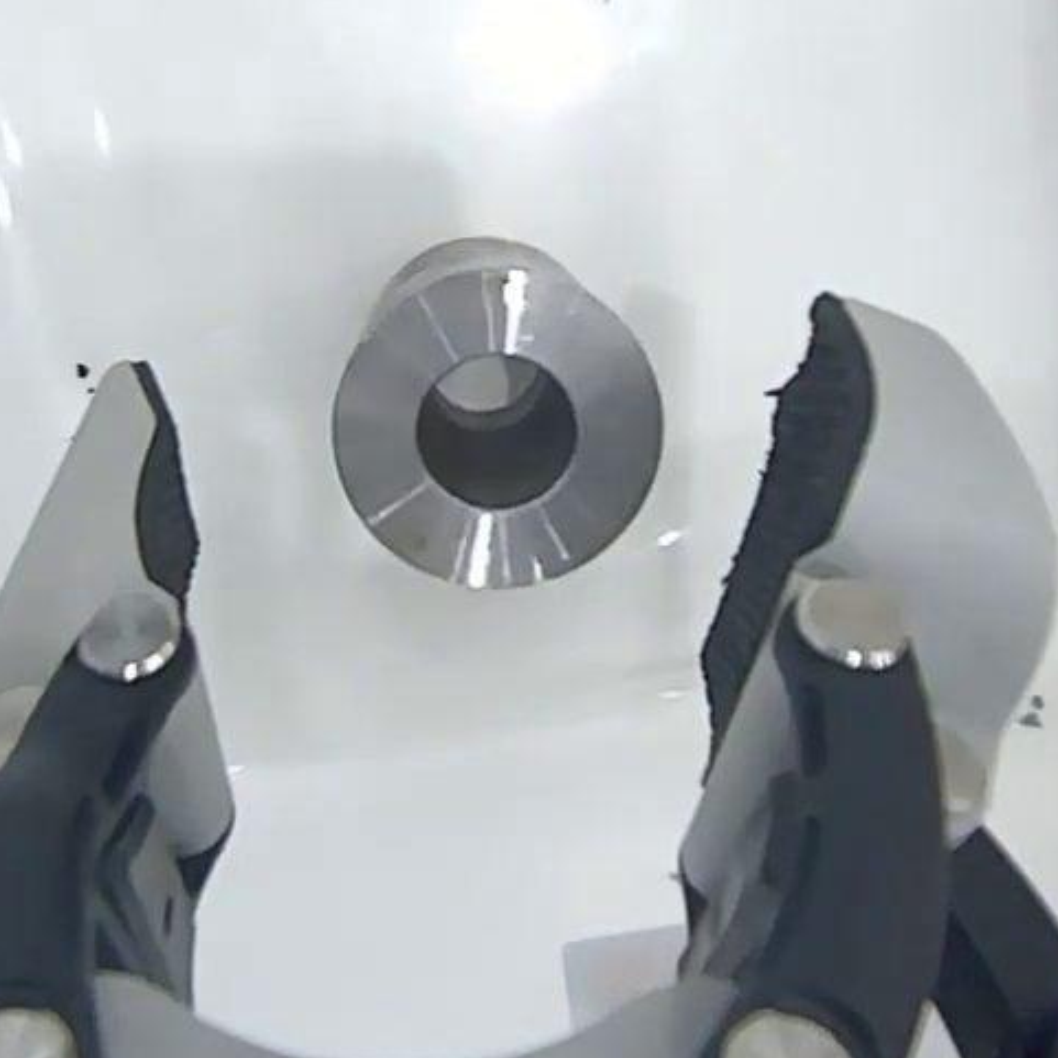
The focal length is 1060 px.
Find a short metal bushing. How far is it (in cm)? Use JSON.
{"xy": [496, 443], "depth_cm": 12.2}
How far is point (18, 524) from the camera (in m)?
0.173
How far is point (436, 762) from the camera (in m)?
0.182
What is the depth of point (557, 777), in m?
0.182
